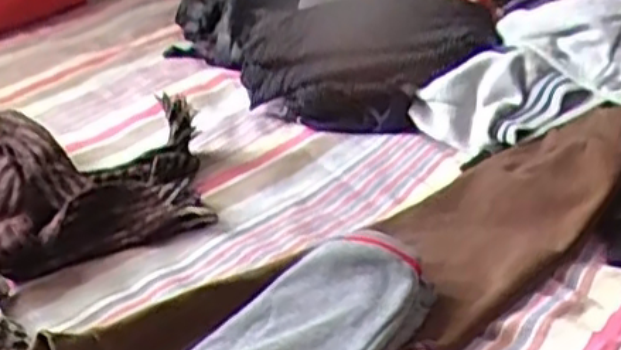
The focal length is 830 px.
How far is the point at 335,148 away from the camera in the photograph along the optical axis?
3.285ft

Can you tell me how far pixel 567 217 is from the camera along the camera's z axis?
0.80 meters

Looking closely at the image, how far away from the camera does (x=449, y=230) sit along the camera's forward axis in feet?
2.66

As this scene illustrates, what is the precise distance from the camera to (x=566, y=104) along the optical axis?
0.97 m

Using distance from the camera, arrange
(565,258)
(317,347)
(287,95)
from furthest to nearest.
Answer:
(287,95) > (565,258) > (317,347)

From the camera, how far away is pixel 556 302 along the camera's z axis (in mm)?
709

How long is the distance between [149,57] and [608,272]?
2.442 ft

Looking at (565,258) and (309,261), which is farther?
(565,258)

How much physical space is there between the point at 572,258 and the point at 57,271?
47.5 centimetres

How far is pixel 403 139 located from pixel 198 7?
467 millimetres

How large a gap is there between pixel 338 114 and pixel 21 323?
46.1 centimetres

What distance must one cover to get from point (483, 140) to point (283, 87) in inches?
9.81

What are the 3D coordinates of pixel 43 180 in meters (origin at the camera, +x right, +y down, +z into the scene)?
(-0.269, 0.006, 0.834)

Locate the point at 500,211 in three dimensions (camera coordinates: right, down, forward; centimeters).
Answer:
(19.1, 3.7, 83.1)

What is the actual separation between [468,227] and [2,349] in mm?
439

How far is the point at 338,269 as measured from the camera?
68.9cm

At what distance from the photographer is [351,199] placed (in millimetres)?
883

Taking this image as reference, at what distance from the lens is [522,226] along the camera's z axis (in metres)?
0.82

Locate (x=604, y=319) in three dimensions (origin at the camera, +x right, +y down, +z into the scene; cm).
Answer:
(24.8, 12.2, 69.5)

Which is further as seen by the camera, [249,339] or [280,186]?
[280,186]

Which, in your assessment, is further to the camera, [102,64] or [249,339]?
[102,64]

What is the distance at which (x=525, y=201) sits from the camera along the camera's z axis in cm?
83.0

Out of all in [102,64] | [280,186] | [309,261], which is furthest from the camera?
[102,64]
